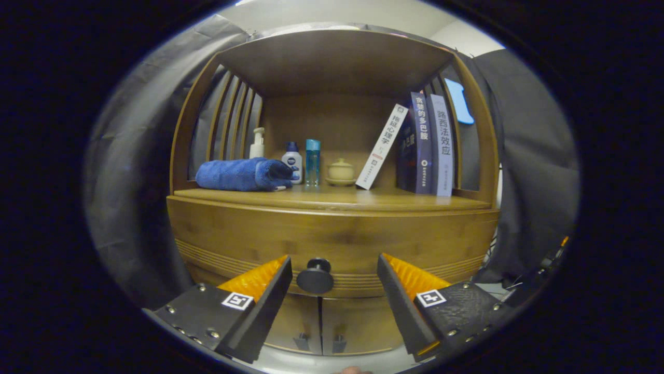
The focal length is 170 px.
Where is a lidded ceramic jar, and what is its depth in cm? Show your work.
Location: (341, 171)
Edge pixels: (327, 172), (355, 172)
Apparent size = 355 - 327 = 28 px
Actual size: about 7.1 cm
Distance from the camera = focal length * actual size / apparent size = 170 * 7.1 / 28 = 43.1 cm
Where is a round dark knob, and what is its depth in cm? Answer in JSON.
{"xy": [315, 276], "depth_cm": 15.2}
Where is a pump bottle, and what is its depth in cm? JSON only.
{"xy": [257, 143], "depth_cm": 42.9}
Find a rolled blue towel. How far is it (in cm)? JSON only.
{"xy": [241, 174], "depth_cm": 24.4}
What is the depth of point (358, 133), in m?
0.515
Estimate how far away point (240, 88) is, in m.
0.328
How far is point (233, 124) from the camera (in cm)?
35.7
